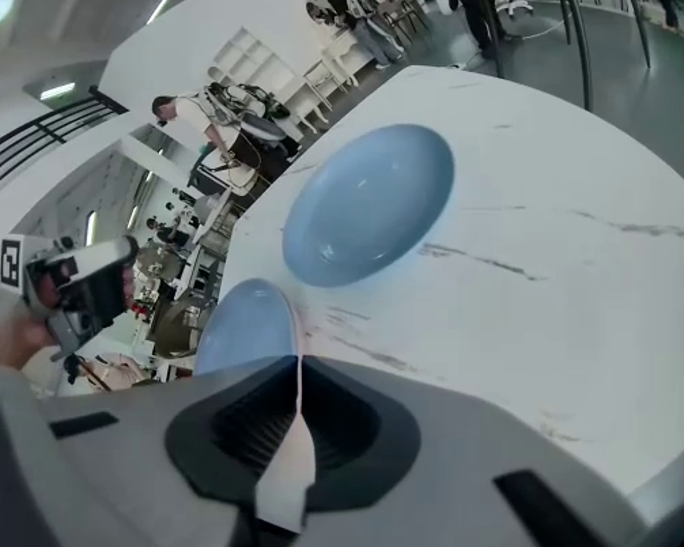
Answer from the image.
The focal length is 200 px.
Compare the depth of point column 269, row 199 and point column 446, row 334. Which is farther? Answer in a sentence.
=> In this photo, of point column 269, row 199 and point column 446, row 334, the more distant one is point column 269, row 199.
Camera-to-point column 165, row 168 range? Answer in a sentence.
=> The camera sees point column 165, row 168 at a depth of 231.7 cm.
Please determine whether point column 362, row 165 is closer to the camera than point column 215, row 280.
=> Yes
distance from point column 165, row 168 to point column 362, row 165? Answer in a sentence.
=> A straight line from point column 165, row 168 to point column 362, row 165 would be 380.1 cm long.
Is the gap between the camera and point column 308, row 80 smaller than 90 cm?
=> No
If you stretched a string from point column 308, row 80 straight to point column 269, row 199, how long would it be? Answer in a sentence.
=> Going straight from point column 308, row 80 to point column 269, row 199 covers 315.4 cm.
